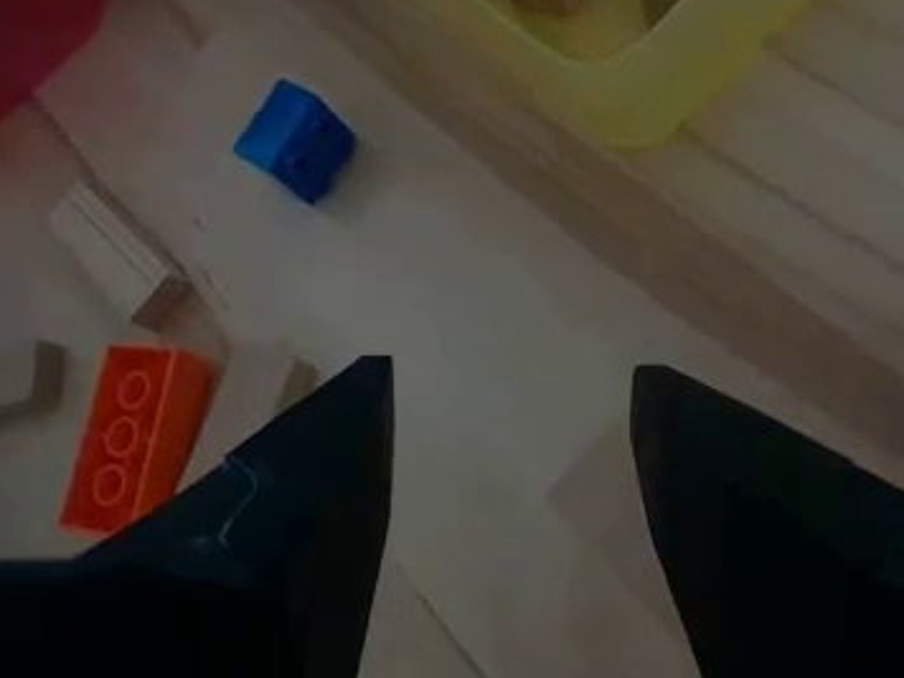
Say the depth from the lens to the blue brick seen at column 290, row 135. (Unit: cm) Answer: Estimated at 28.6 centimeters.
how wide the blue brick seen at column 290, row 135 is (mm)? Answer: I'd say 37 millimeters.
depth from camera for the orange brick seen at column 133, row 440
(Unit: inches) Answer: It's 10.8 inches away.
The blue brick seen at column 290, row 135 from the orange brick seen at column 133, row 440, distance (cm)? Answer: I'd say 11.6 centimeters.
